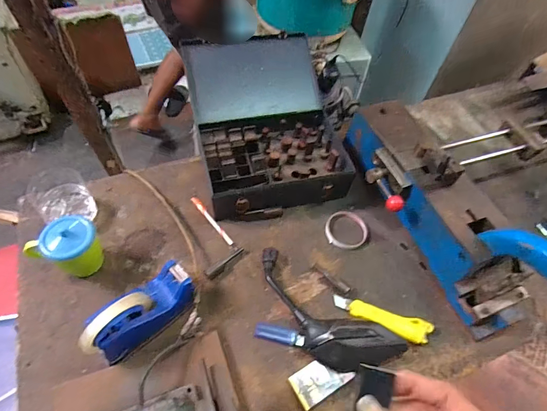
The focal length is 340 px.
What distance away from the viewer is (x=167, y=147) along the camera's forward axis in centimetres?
186.8

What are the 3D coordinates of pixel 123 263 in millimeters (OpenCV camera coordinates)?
(-266, 103, 605)

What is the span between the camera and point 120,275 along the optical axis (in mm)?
597

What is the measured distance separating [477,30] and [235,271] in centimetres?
105.6

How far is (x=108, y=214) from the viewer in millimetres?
663

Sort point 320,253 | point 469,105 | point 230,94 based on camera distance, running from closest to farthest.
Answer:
1. point 320,253
2. point 230,94
3. point 469,105

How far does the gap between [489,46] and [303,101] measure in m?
0.729

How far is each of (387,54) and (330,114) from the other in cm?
58.7

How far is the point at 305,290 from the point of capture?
0.613 m

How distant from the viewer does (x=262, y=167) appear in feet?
2.263

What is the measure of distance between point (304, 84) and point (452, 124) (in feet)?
1.447

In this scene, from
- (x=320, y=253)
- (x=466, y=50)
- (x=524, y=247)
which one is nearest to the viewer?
(x=524, y=247)

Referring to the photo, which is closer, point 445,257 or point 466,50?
point 445,257

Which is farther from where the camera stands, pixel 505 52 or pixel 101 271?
pixel 505 52

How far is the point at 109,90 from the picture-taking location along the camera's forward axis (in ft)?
6.382

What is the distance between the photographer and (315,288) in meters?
0.616

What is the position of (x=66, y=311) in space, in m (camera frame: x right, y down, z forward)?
(-0.337, 0.172, 0.556)

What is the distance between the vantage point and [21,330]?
530mm

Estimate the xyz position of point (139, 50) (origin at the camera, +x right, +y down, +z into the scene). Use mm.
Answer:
(-822, -951, 2087)

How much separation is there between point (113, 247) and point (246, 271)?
0.248 meters

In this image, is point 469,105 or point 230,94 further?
point 469,105

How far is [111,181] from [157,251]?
0.642 feet

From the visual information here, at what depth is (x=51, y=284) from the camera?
0.576 m
